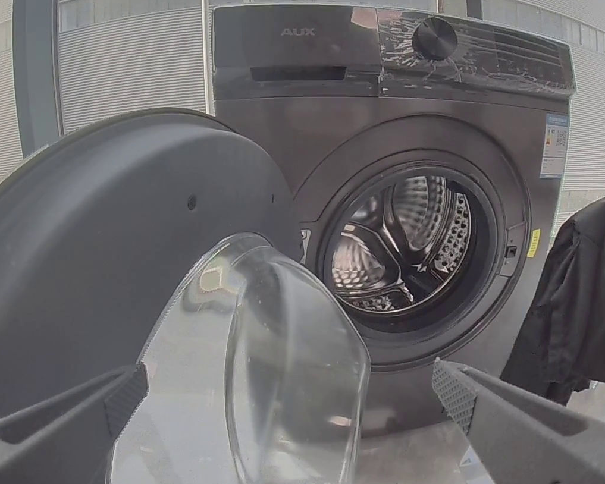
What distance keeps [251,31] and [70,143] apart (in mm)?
318

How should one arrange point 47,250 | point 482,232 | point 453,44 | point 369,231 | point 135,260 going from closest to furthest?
1. point 47,250
2. point 135,260
3. point 453,44
4. point 482,232
5. point 369,231

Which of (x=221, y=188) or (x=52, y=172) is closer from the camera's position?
(x=52, y=172)

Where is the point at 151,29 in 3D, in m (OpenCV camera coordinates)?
(-0.511, -0.720, 0.831)

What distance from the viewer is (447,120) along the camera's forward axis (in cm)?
40.3

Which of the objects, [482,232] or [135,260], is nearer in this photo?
[135,260]

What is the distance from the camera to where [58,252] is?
0.284 ft

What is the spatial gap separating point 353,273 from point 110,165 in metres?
0.737

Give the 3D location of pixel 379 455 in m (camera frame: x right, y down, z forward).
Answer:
(0.180, 0.491, 0.628)

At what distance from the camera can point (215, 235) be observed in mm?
188

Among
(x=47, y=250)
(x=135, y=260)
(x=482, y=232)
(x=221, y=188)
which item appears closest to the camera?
(x=47, y=250)

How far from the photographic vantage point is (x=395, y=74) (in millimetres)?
363

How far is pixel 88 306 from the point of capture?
0.101m

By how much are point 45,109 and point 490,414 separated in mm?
1293

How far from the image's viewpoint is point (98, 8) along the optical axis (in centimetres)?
76.6

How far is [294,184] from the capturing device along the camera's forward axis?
0.415 metres

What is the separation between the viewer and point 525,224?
1.609ft

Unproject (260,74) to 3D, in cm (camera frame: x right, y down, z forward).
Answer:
(-5.0, -20.9, 34.8)

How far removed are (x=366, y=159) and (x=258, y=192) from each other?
22.8 cm

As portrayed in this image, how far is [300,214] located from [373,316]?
0.283m

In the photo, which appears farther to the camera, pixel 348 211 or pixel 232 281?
pixel 348 211

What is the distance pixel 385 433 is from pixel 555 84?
2.571 feet

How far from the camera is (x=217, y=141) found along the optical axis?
0.172 metres
